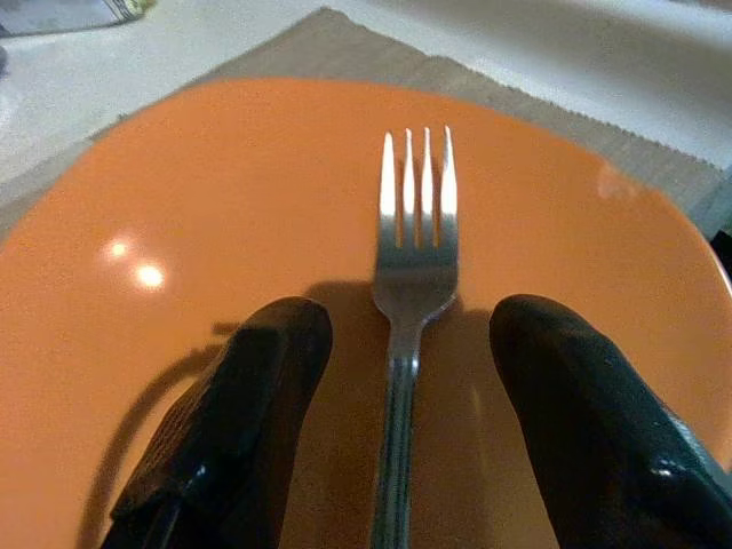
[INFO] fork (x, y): [412, 287]
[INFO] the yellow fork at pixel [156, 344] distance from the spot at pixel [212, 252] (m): Not in the image.
